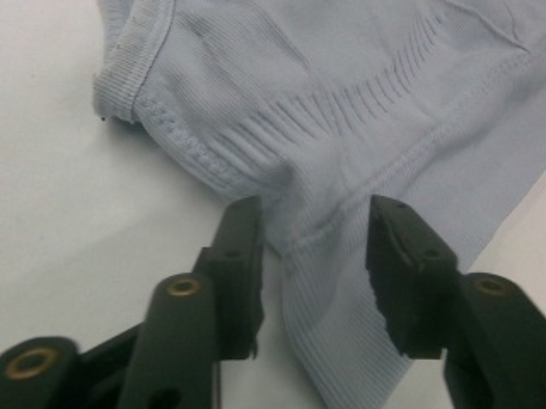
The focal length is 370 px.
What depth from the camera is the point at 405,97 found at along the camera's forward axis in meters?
0.14

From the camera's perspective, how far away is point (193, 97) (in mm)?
100

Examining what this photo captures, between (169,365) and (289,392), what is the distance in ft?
0.22

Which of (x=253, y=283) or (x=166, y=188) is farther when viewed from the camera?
(x=166, y=188)

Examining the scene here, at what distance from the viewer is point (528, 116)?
0.566 ft

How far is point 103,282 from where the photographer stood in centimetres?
11.3

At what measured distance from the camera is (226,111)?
0.331ft

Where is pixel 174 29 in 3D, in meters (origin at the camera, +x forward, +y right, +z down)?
(0.099, -0.026, -0.047)

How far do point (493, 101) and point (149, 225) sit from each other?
0.15m

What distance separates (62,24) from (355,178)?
0.426ft

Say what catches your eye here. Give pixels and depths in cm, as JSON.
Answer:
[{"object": "hem", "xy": [328, 339], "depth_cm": 9.4}]

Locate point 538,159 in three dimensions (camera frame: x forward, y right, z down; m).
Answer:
(0.169, 0.124, -0.021)

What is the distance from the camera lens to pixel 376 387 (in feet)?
0.30

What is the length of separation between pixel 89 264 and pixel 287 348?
0.214 ft

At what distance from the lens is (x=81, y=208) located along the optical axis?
0.394 ft

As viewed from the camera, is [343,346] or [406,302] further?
[343,346]

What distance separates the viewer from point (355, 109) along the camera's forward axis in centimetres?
12.5

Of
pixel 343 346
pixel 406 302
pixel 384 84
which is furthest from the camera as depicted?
pixel 384 84
